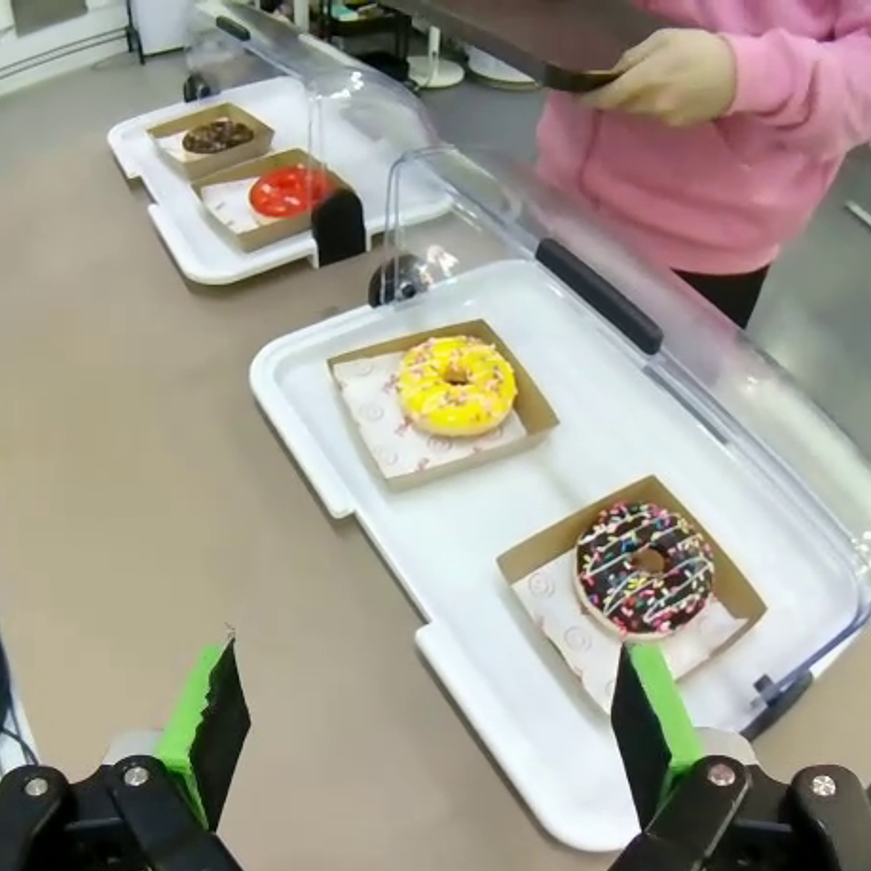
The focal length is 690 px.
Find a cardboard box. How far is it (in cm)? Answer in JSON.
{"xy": [167, 133], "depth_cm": 82.5}
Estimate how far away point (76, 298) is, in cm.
63.6
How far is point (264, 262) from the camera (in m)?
0.622
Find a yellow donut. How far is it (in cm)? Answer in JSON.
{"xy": [454, 380], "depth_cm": 54.9}
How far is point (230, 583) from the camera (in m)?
0.455
